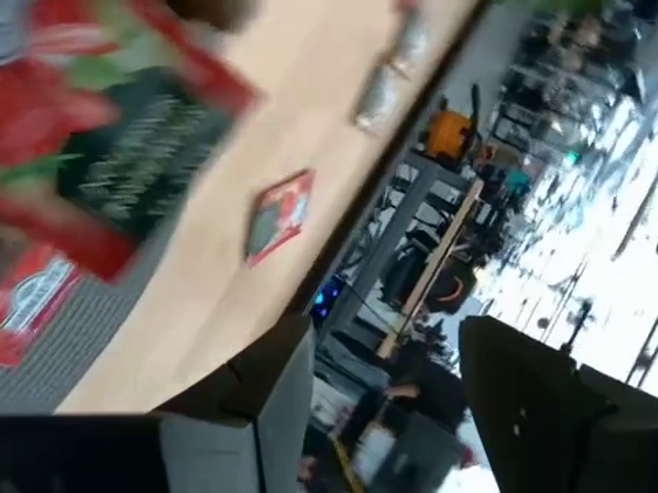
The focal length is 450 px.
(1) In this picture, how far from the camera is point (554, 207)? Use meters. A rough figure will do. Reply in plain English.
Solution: Close to 3.3 meters.
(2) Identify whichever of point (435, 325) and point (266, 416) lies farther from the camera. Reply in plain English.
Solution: Point (435, 325) is the farther one.
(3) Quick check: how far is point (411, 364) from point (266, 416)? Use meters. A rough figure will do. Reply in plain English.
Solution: Roughly 2.8 meters in a straight line.
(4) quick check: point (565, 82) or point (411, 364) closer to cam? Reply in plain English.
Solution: Point (411, 364) sits closer.
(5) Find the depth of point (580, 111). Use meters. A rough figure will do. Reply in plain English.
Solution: 3.4 meters, roughly.
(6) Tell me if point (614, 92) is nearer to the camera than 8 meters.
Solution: Yes.
